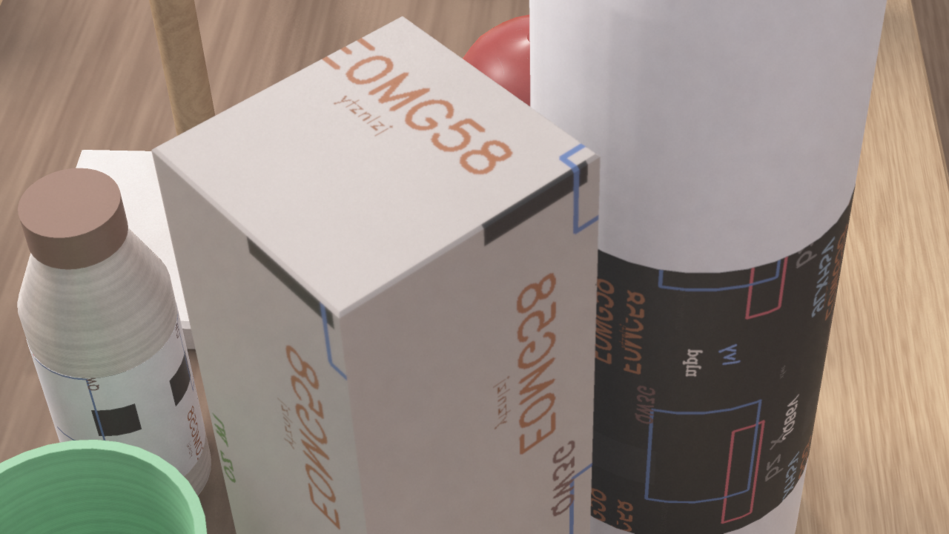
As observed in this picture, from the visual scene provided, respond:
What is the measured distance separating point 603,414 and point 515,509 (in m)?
0.06

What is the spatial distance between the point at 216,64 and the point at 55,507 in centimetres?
32.0

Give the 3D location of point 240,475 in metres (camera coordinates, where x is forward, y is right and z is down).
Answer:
(0.453, -0.062, 0.056)

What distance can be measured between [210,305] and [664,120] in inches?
4.56

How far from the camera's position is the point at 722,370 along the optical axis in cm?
46.0

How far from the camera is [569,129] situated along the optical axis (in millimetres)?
422

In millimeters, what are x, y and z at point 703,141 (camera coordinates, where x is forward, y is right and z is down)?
(402, 54, -30)

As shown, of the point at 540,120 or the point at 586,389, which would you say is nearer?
the point at 540,120

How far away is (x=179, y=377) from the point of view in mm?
545

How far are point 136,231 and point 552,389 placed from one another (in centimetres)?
28.2

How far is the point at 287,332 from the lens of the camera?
37.1cm

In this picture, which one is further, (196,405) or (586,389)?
(196,405)

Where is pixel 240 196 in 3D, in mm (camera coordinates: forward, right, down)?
(369, -51, -15)

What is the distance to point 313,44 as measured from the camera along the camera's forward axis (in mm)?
756

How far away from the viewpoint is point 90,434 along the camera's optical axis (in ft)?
1.77

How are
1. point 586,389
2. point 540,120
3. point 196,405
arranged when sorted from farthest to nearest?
point 196,405
point 586,389
point 540,120

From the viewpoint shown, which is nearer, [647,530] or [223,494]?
[647,530]

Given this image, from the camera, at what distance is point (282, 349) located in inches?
14.91

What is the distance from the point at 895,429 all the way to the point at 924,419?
0.038 ft

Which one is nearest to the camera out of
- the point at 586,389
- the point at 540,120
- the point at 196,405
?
the point at 540,120

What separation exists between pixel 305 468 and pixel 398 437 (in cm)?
3.6

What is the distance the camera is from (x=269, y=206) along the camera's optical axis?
366 mm

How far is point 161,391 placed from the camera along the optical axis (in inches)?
21.16
